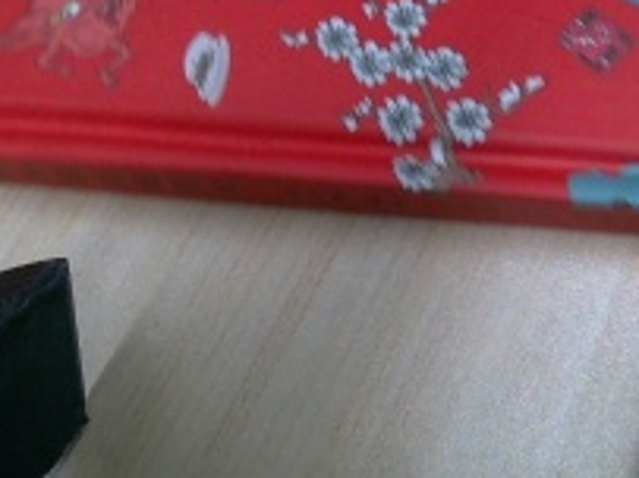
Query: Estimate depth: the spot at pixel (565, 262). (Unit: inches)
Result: Around 4.1 inches
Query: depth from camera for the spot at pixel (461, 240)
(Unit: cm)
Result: Around 10.5 centimeters
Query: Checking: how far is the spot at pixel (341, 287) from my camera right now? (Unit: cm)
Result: Around 10.3 centimeters
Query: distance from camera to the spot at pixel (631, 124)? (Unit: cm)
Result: Around 9.9 centimeters
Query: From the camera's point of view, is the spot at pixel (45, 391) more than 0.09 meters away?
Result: No
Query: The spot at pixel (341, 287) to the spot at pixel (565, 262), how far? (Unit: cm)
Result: Around 3.5 centimeters
